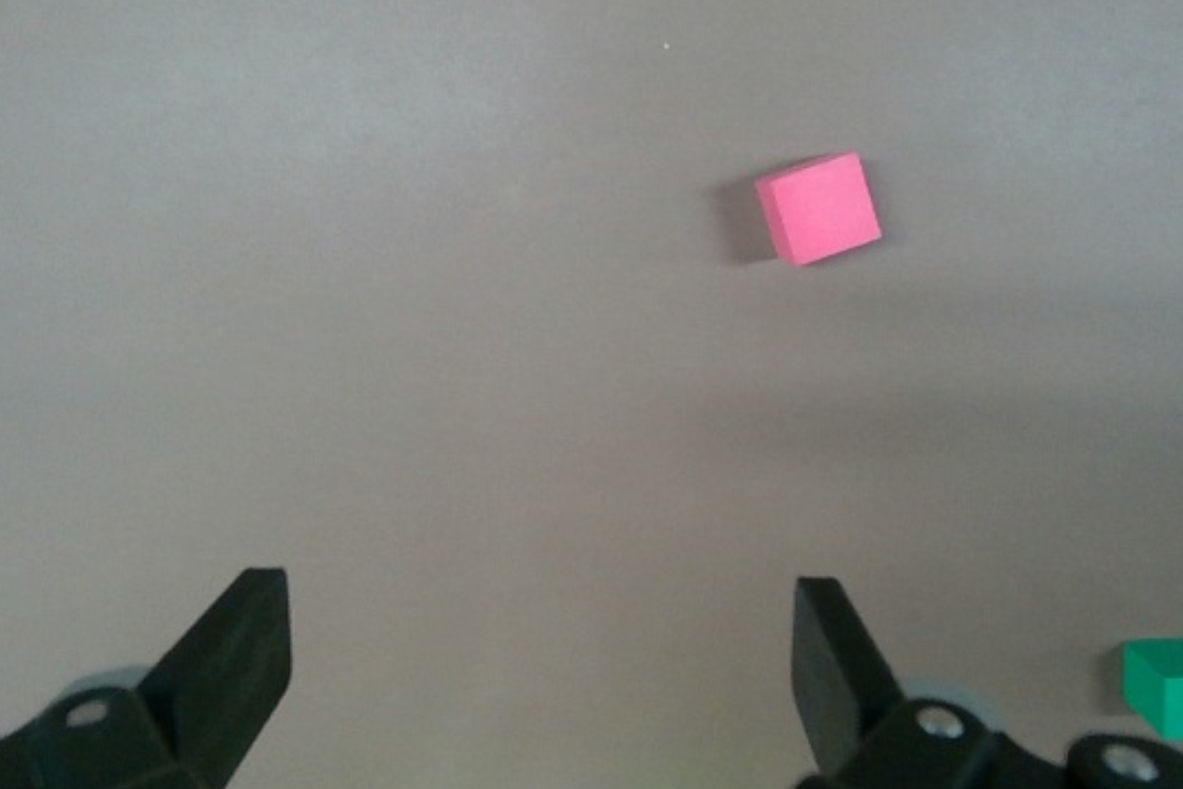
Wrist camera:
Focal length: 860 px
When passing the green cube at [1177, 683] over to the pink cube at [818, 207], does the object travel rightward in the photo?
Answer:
No
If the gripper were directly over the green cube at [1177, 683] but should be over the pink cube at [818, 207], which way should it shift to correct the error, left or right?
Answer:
Left
